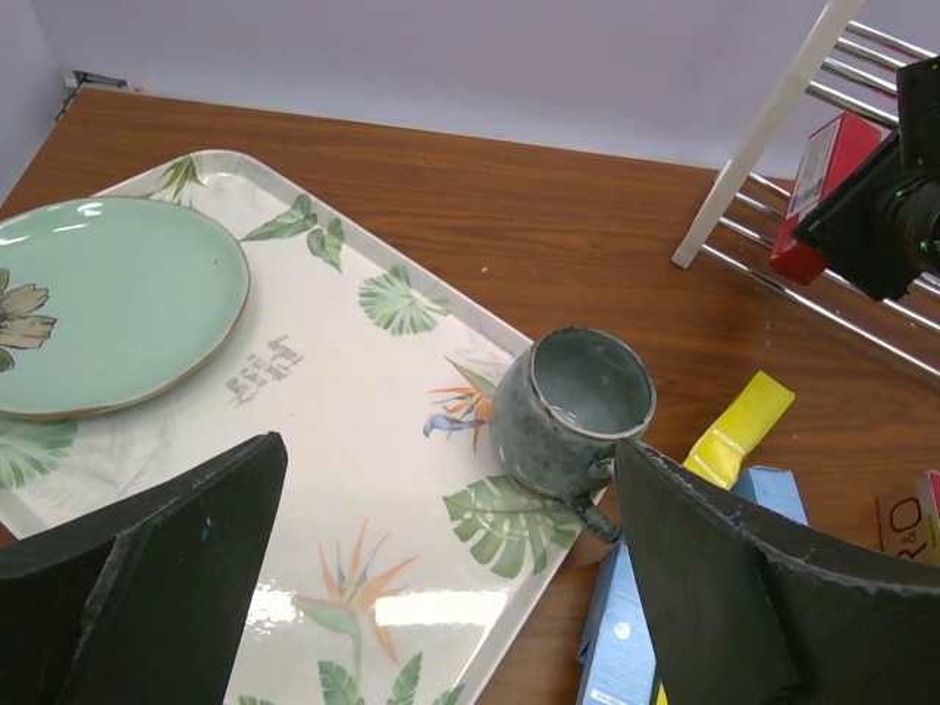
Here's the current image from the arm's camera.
Prompt: Someone wants to drag the leaf-patterned tray seen at [409, 564] to the grey mug. Do they drag it right or left in the picture?
Options: left | right
Response: right

Prompt: Looking at the picture, would you say the grey mug is left or right of the pale green plate seen at [125, 290]?
Options: left | right
Response: right

Prompt: On screen, is the leaf-patterned tray seen at [409, 564] positioned down or up compared with the grey mug?
Options: down | up
Response: down

Prompt: From what you can see on screen, is the pale green plate seen at [125, 290] up or down from the leaf-patterned tray seen at [409, 564]?
Options: up | down
Response: up

